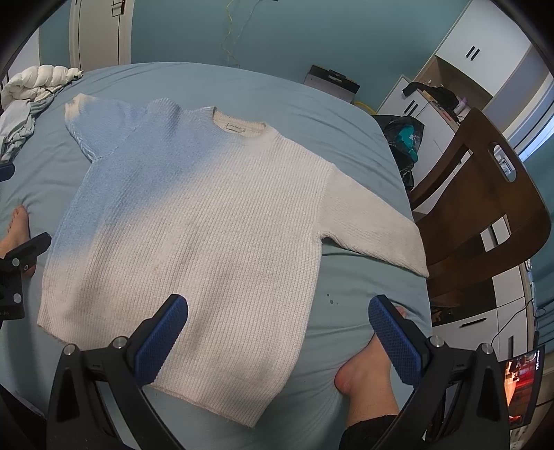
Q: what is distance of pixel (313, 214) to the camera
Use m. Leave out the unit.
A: 0.386
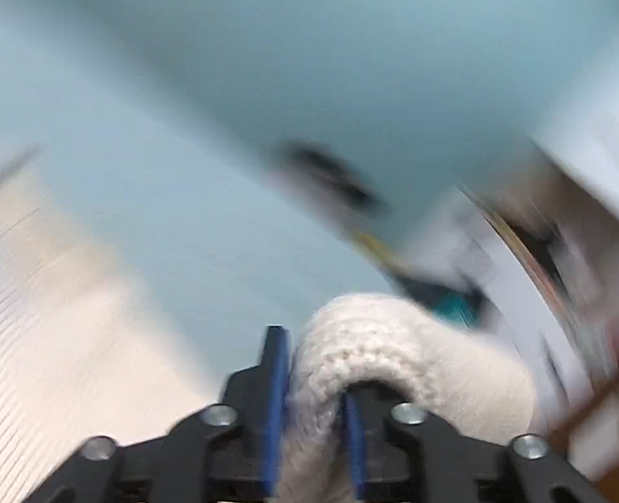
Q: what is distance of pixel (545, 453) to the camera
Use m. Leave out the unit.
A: 0.063
